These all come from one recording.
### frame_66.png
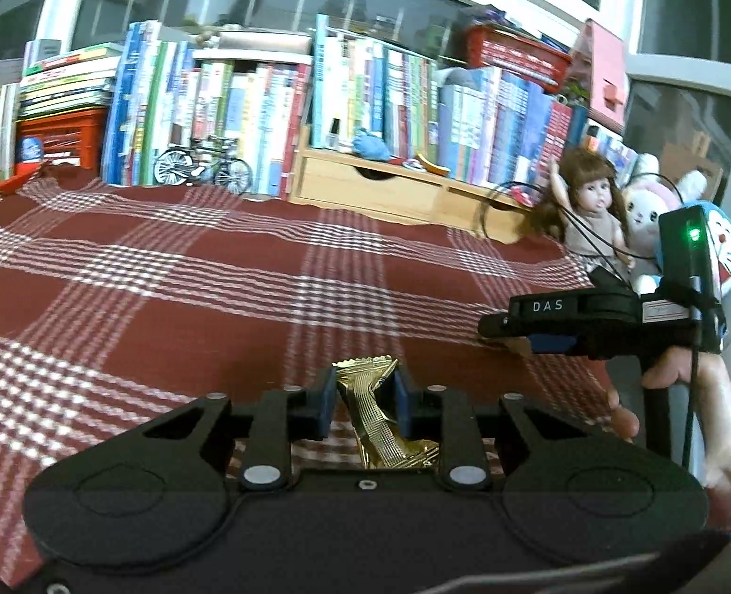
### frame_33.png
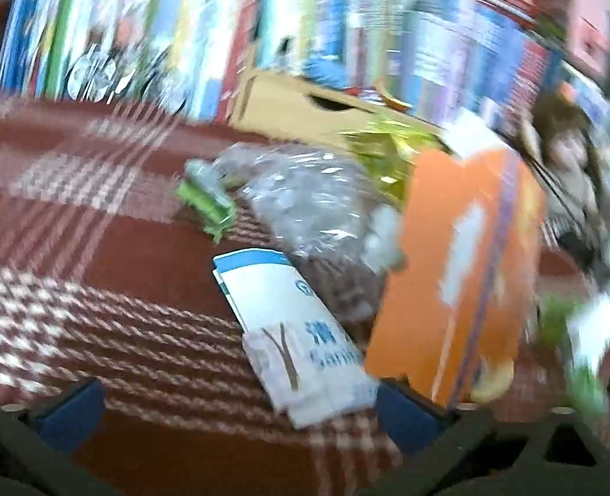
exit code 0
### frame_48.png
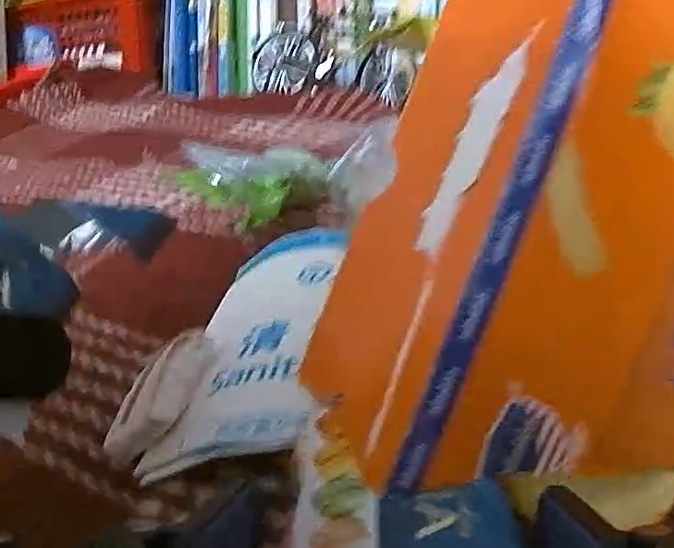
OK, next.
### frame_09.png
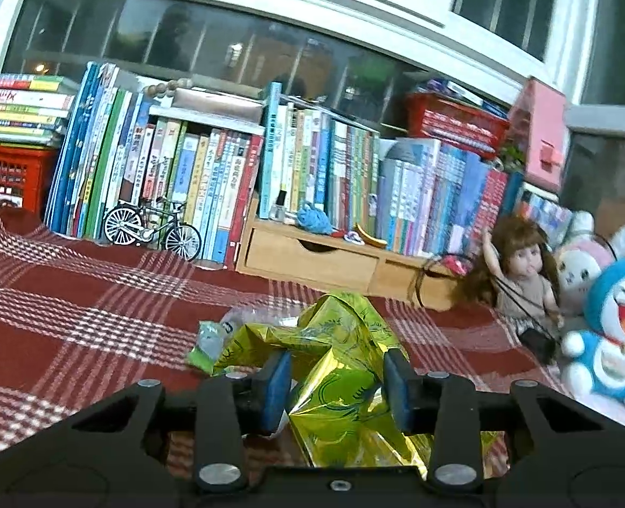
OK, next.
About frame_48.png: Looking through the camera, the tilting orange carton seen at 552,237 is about 0.135 m away.
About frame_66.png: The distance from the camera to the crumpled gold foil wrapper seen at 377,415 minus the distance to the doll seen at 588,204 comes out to -0.360 m.
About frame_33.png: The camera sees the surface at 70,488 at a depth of 0.057 m.
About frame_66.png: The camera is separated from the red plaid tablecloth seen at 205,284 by 0.273 m.
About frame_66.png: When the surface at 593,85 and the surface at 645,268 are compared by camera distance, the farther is the surface at 593,85.
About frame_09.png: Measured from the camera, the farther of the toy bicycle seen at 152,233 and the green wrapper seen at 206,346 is the toy bicycle.
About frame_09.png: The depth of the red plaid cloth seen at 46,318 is 0.335 m.
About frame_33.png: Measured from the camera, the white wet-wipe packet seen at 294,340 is 0.220 m away.
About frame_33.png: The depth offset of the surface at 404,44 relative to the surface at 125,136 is 0.219 m.
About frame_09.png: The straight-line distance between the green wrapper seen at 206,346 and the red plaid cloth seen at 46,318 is 0.180 m.
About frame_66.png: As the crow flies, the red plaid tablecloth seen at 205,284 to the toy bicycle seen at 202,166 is 0.344 m.
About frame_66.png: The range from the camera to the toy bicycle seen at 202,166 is 0.513 m.
